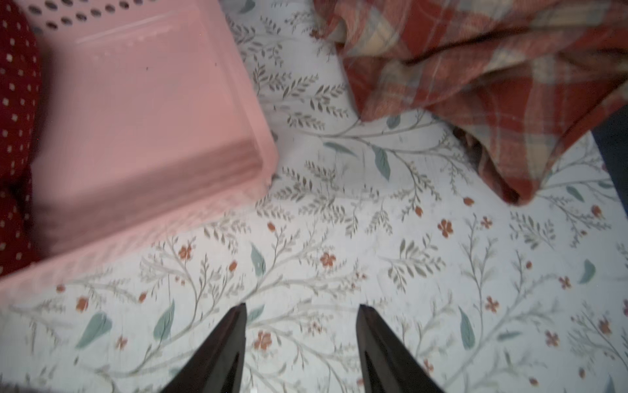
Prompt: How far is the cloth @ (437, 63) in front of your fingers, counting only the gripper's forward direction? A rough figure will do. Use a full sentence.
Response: The axial distance from the jaws to the cloth @ (437, 63) is 18cm.

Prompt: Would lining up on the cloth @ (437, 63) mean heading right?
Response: yes

